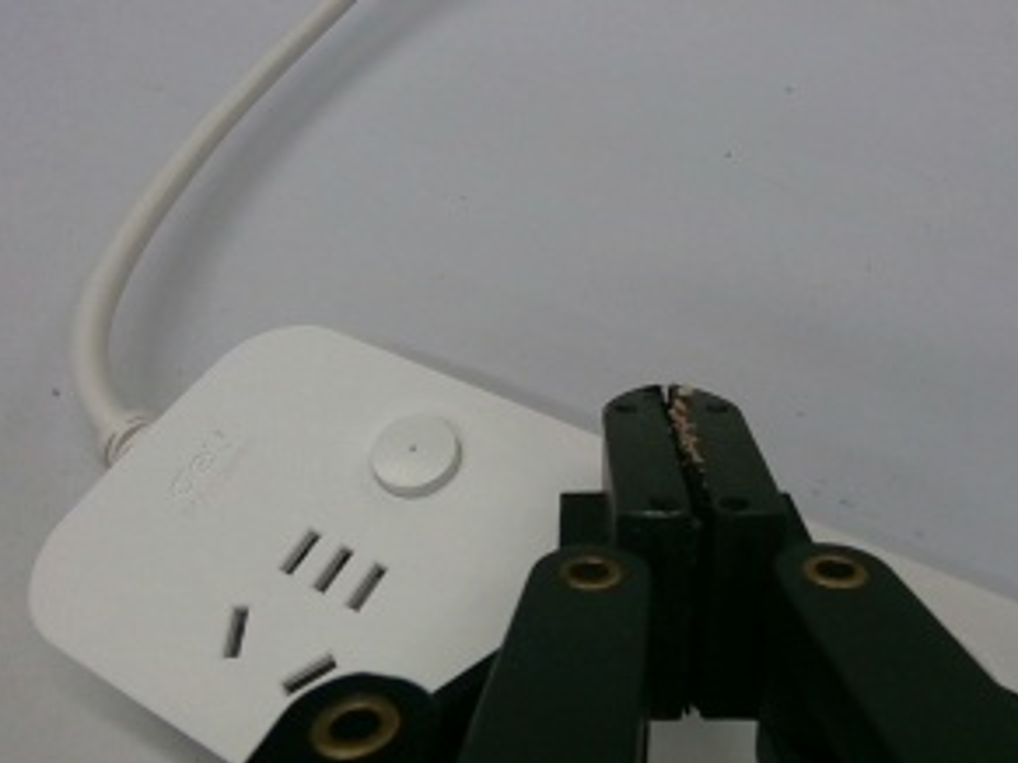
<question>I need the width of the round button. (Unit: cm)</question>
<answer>Approximately 1.4 cm</answer>
